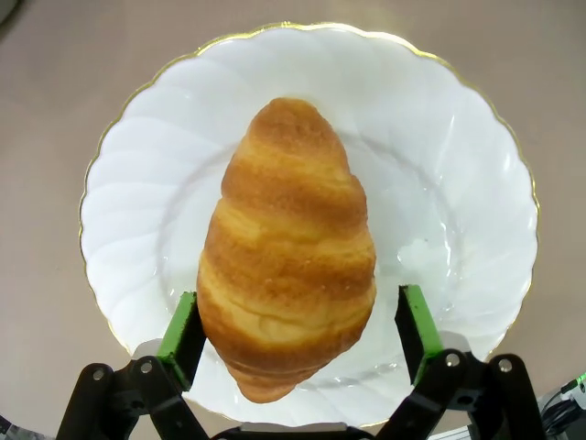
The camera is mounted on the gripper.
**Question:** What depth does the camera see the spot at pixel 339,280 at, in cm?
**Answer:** 10.5 cm.

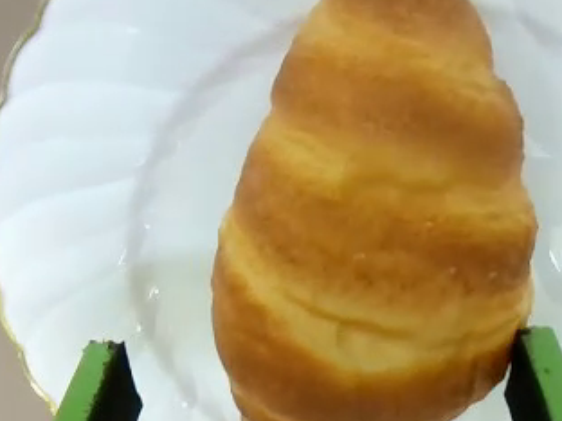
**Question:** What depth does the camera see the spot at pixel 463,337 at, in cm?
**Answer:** 11.7 cm.

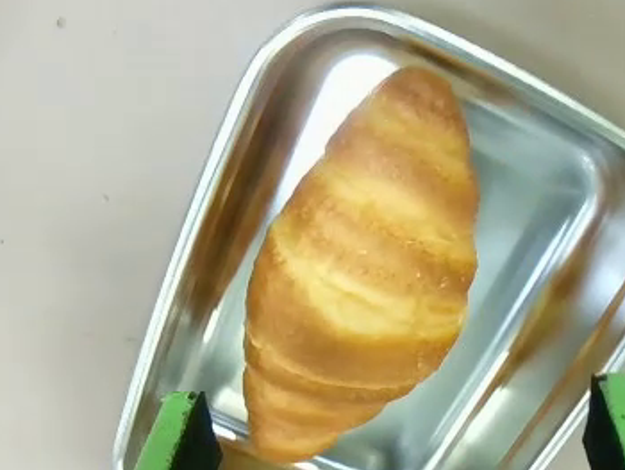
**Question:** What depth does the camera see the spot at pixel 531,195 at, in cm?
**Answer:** 20.8 cm.

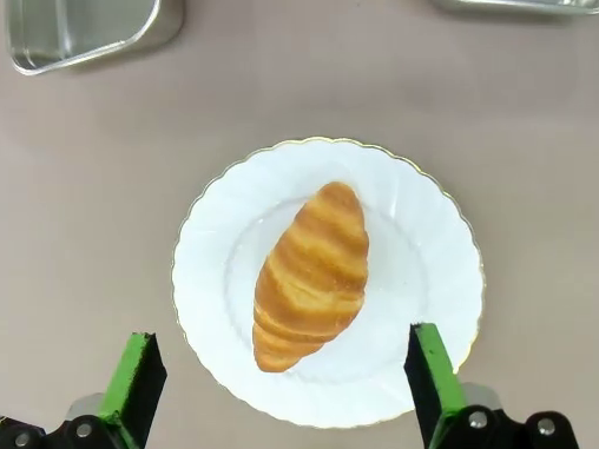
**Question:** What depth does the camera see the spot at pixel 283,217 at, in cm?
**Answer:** 28.0 cm.

